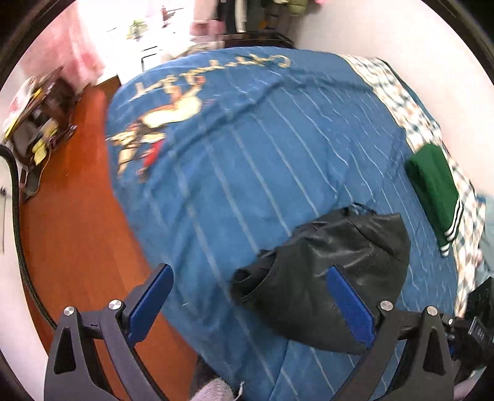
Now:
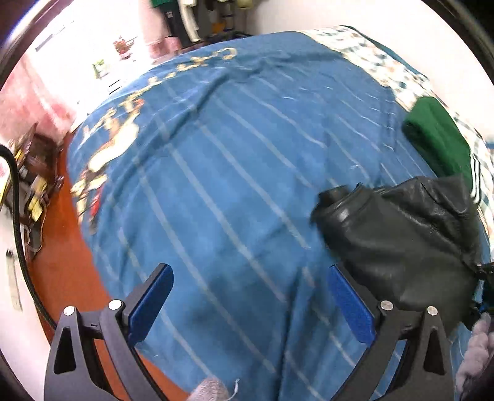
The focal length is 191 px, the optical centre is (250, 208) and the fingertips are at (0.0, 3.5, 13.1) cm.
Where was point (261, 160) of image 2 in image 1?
[302, 161]
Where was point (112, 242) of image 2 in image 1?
[170, 193]
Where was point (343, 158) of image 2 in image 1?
[357, 175]
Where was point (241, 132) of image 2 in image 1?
[288, 134]
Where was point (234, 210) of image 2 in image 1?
[280, 193]
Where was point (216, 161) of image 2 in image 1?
[268, 151]
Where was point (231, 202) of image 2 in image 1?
[278, 187]
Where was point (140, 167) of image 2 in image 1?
[206, 136]
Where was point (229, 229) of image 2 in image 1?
[275, 206]
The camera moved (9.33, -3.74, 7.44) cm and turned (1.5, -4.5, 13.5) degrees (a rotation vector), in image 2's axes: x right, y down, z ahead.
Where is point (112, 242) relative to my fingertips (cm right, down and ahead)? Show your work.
Same point in image 1: (170, 193)
Lens distortion: too large to triangulate
Estimated depth ≈ 22.1 cm
Right of the camera ≈ -19.9 cm
Down from the camera ≈ 4.9 cm
From the fingertips = (right, down, depth) - fingertips = (-19.9, 4.9, 22.1) - (0.0, 3.5, 13.1) = (-19.9, 1.4, 9.0) cm
Between the fingers? no
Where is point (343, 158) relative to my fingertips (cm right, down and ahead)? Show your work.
Same point in image 1: (357, 175)
Lens distortion: too large to triangulate
Estimated depth ≈ 30.1 cm
Right of the camera ≈ 16.4 cm
Down from the camera ≈ -8.8 cm
From the fingertips = (right, down, depth) - fingertips = (16.4, -8.8, 30.1) - (0.0, 3.5, 13.1) = (16.4, -12.3, 17.0) cm
Between the fingers? no
